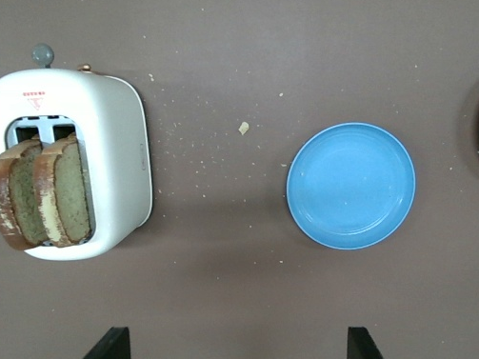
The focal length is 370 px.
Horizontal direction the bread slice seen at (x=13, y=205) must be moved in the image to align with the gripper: right.
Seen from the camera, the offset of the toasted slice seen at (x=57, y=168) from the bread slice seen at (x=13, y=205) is 4.0 centimetres right, 3.6 centimetres up and 0.6 centimetres forward.
